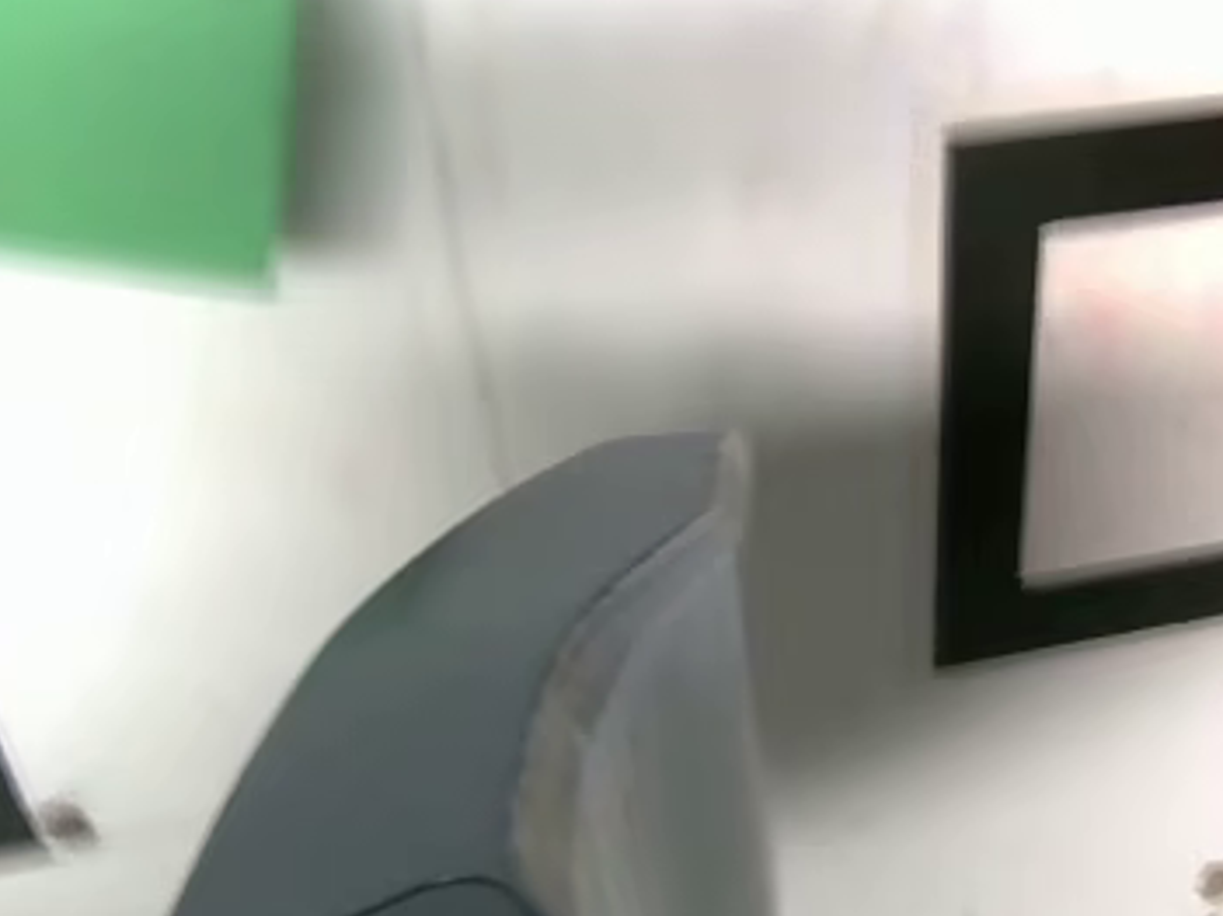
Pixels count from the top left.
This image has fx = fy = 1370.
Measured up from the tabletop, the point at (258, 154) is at 39 millimeters.
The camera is 207 millimeters above the tabletop.
